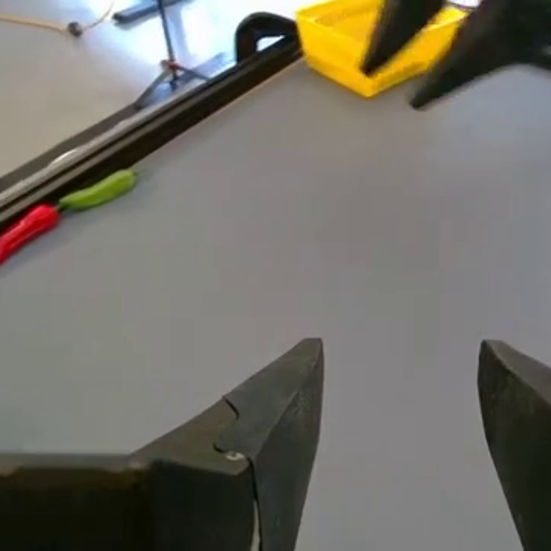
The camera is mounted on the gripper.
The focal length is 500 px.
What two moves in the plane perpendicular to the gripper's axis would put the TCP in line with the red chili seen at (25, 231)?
226 mm left, 27 mm down.
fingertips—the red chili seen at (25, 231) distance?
319 mm.
